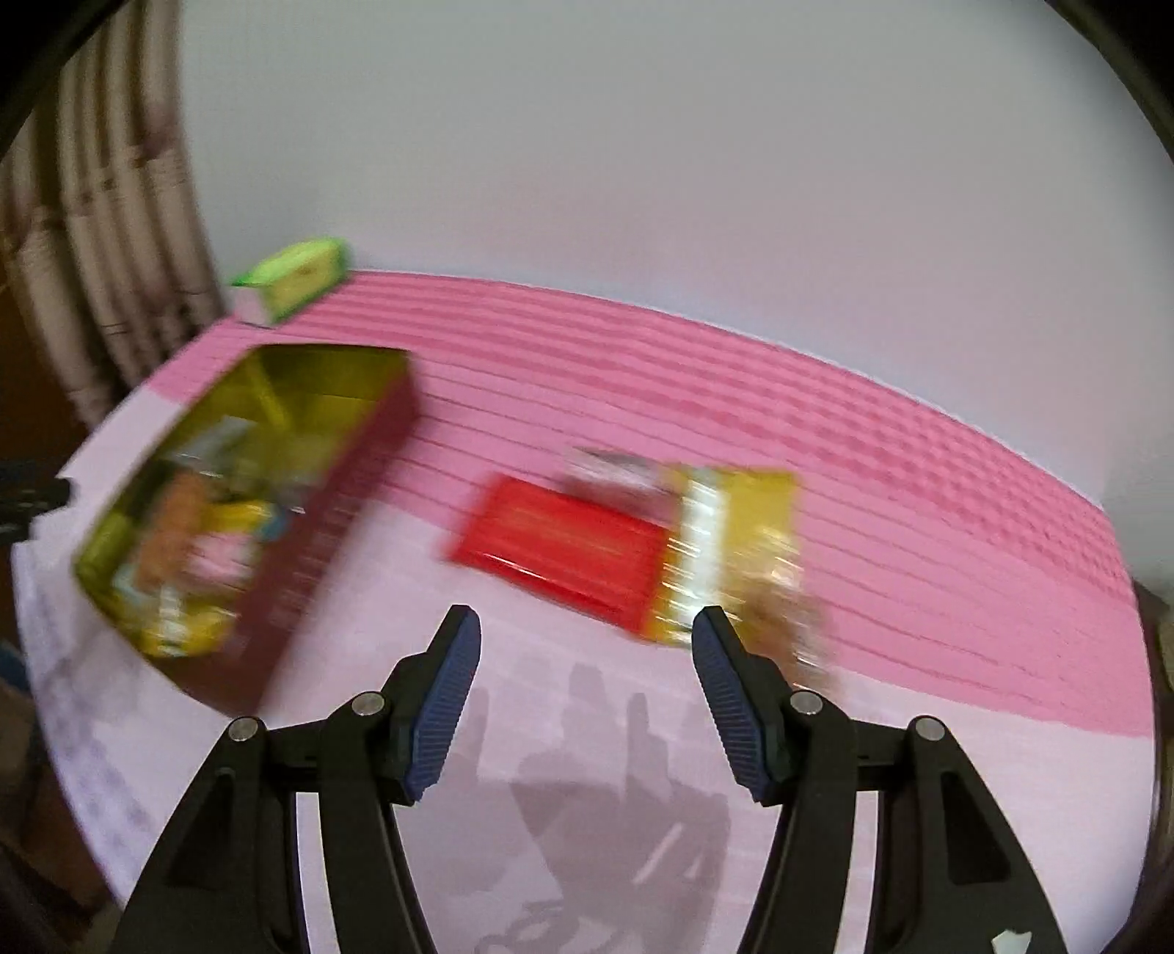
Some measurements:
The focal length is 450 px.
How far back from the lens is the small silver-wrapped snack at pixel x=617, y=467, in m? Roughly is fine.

Estimated at 0.22 meters.

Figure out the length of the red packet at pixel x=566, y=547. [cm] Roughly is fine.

Approximately 10 centimeters.

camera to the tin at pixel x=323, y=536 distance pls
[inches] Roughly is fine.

That's 8 inches.

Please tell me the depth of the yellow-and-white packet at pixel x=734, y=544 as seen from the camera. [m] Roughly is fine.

Looks like 0.20 meters.

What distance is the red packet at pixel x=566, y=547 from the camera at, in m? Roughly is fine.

It's 0.21 meters away.

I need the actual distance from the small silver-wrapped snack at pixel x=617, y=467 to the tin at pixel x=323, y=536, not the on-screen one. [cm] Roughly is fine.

approx 15 centimeters

